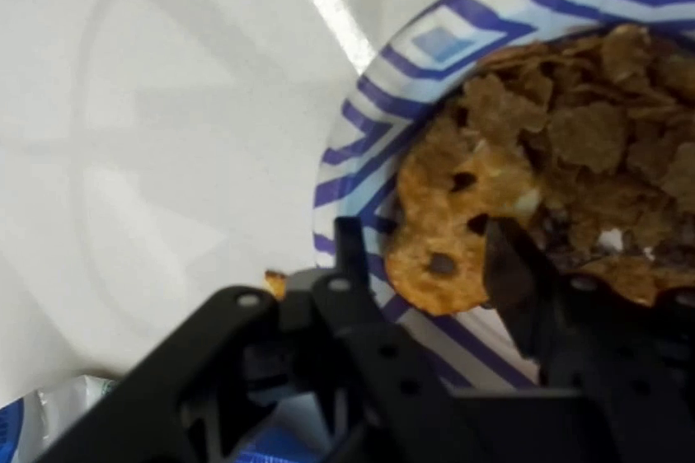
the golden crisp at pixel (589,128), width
About 1.9 centimeters
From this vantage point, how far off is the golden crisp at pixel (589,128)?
About 15.5 centimeters
